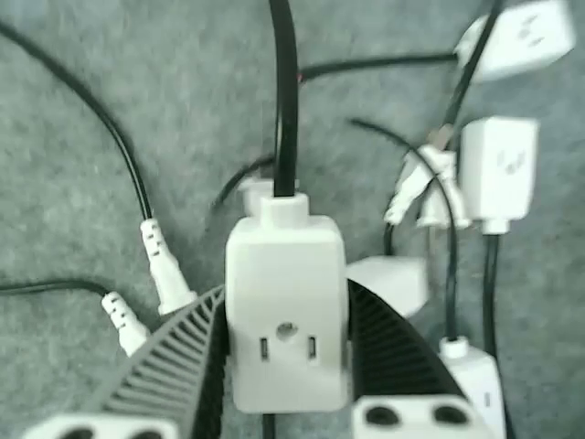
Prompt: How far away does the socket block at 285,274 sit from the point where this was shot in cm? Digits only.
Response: 10.7

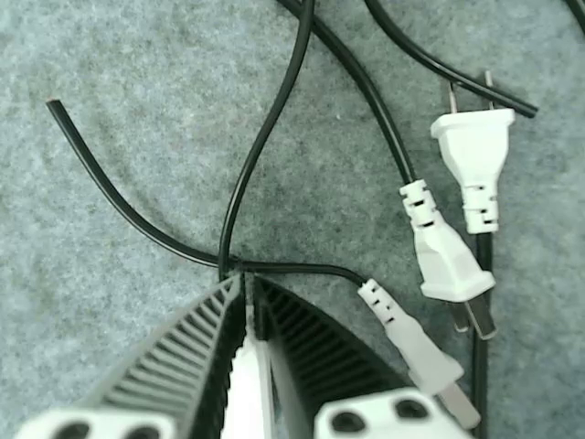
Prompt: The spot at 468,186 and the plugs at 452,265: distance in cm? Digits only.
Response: 2.4

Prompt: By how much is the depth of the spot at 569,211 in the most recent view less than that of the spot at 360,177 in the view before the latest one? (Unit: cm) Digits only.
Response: 5.8

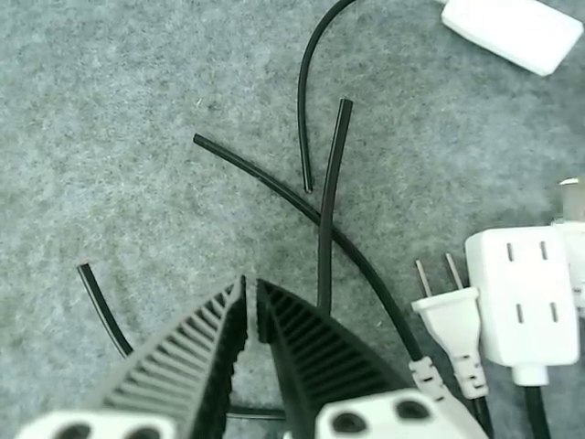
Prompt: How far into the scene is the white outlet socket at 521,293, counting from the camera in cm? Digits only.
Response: 13.9

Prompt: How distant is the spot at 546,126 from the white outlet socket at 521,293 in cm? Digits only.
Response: 7.0

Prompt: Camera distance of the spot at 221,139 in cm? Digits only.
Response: 16.7

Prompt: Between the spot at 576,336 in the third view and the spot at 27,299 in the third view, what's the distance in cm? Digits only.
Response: 19.5

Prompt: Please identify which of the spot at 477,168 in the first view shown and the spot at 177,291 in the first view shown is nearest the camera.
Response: spot at 177,291 in the first view shown

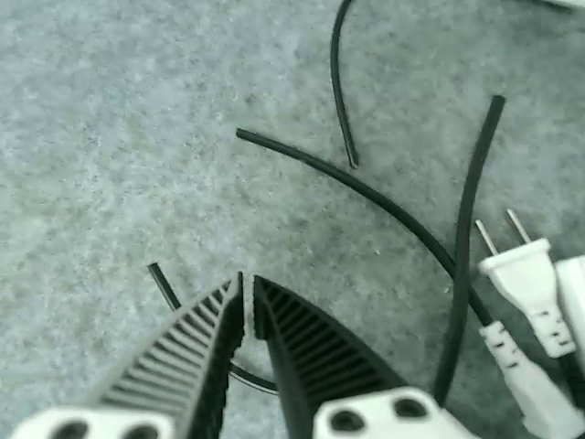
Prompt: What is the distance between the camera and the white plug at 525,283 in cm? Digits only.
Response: 13.8

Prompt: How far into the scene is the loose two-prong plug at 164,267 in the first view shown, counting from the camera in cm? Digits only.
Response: 15.9

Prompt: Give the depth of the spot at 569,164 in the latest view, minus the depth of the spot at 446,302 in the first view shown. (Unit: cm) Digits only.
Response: -5.1

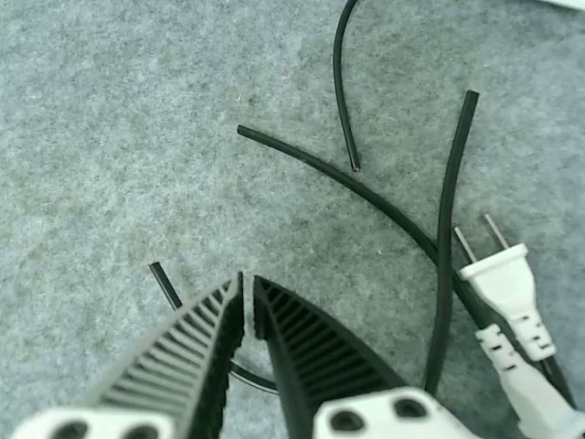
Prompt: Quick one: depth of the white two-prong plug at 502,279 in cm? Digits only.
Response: 13.7

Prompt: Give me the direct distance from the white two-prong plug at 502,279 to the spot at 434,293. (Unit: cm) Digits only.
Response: 2.3

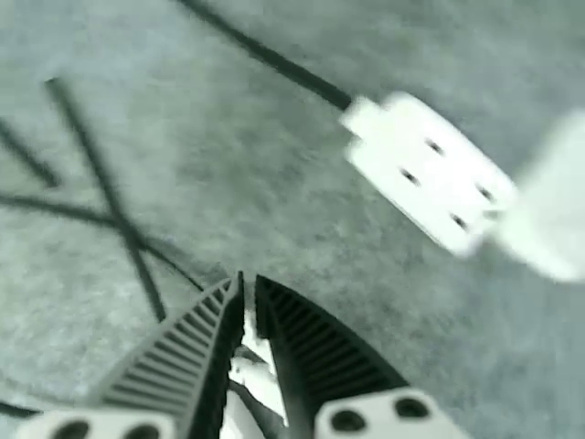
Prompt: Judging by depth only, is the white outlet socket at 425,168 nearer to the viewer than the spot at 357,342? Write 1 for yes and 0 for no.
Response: 0

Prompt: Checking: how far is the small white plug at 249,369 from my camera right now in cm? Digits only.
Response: 14.4

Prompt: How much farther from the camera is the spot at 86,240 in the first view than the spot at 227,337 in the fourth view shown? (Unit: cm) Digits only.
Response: 6.3

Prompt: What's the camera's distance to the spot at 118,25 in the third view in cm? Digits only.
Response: 17.6

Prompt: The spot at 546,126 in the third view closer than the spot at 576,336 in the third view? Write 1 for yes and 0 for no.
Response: 0

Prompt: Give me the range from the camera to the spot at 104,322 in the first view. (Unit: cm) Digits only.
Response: 16.3

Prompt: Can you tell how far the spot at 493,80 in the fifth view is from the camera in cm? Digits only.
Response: 15.9

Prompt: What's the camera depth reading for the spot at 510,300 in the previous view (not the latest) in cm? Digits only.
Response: 13.5

